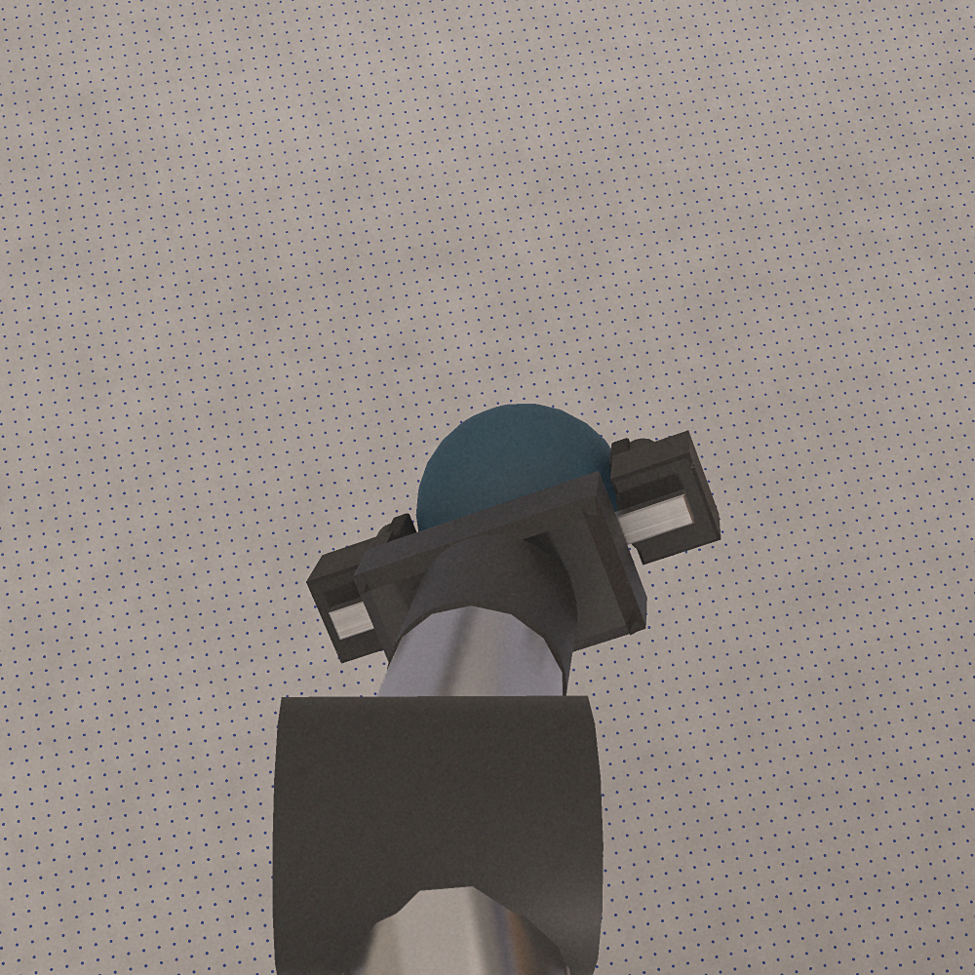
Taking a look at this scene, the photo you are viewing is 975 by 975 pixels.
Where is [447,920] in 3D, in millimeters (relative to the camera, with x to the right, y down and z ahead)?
(-7, 77, 302)

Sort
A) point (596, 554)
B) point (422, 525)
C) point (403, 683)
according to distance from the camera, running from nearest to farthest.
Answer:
point (403, 683) < point (596, 554) < point (422, 525)

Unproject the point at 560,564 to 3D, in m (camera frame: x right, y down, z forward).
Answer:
(0.019, 0.020, 0.445)

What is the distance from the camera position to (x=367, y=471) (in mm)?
1523

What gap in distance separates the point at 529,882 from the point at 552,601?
0.12 metres

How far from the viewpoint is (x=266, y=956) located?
1.37m

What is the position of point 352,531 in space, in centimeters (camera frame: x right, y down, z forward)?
(-11.9, 3.9, 150.2)

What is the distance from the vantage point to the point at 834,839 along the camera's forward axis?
1.43 metres

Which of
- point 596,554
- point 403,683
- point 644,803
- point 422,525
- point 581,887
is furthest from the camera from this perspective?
point 644,803

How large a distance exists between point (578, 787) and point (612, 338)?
4.237ft

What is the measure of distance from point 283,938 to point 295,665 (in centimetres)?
115.9

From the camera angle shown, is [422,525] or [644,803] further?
[644,803]

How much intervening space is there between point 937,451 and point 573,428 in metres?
1.11

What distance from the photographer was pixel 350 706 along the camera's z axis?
0.32 m

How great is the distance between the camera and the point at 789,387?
5.166ft

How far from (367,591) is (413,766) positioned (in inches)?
5.72

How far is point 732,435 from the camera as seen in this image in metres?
1.55

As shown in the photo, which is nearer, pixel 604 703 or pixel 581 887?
pixel 581 887

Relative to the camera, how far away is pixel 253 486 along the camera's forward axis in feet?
4.96

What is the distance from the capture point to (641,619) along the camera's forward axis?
451mm

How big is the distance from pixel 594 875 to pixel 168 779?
115.9 cm

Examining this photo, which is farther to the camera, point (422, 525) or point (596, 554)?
point (422, 525)

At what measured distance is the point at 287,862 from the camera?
303 mm
